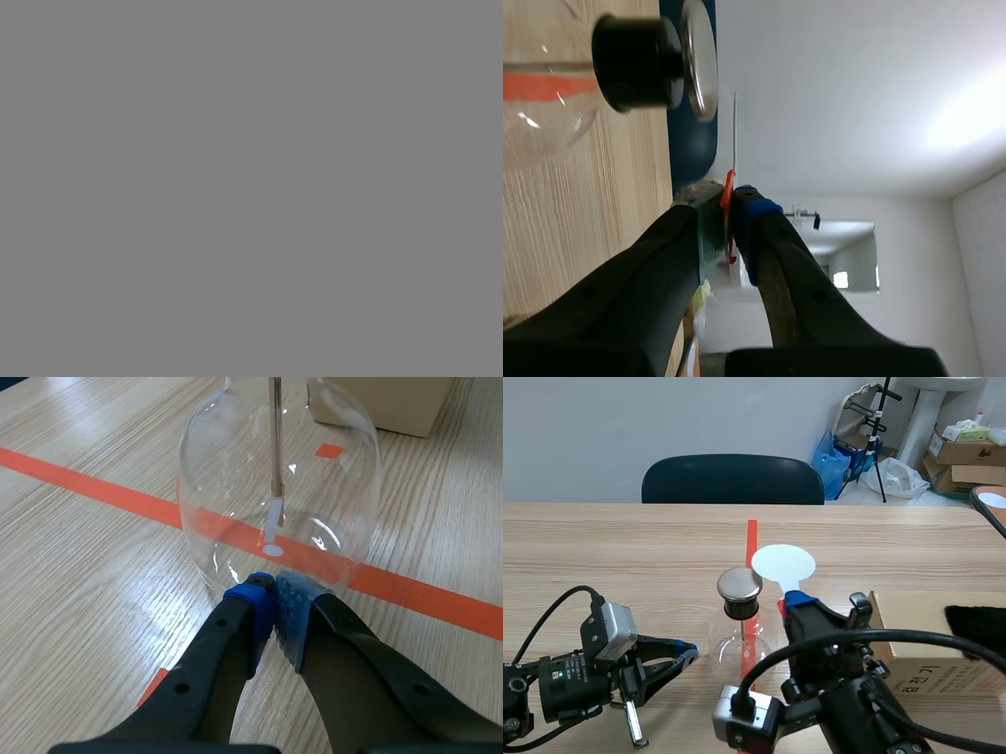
What is the direct line distance between point (17, 468) and point (460, 708)?
A: 18.5 cm
B: 108.0 cm
C: 33.3 cm
D: 60.0 cm
-> C
From where the camera stands, is point (17, 468) or point (70, 593) closer?
A: point (17, 468)
B: point (70, 593)
-> B
Length of the straight line joining point (16, 468) and point (320, 433)?
A: 37.5 cm
B: 25.3 cm
C: 17.1 cm
D: 11.5 cm
-> B
Give me the depth of point (460, 708).
A: 7.2 cm
B: 21.1 cm
C: 12.4 cm
D: 36.0 cm
-> A
Tell me which of point (463, 439) and point (478, 589) is more distant from the lens.
A: point (463, 439)
B: point (478, 589)
-> A
Find the depth of point (16, 468).
A: 174.6 cm
B: 27.5 cm
C: 94.3 cm
D: 50.9 cm
-> B
What depth would a depth sensor at the camera report for point (320, 433)?
A: 27.8 cm
B: 57.1 cm
C: 240.8 cm
D: 117.2 cm
-> A
Judging from the image, how far is point (70, 593) from point (463, 439)?
A: 65.4 cm
B: 30.6 cm
-> B
